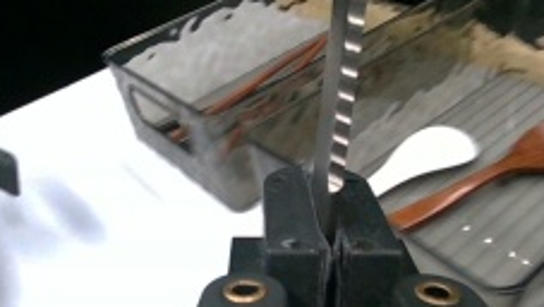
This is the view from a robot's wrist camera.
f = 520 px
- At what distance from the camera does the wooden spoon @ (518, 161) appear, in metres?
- 0.311m, roughly.
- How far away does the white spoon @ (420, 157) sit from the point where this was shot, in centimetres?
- It's roughly 32.9cm from the lens.
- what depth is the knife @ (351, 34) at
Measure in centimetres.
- That's 7.7cm.
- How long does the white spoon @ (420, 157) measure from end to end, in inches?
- 2.6in.
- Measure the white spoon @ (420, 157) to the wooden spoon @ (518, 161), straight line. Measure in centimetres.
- About 5.7cm.
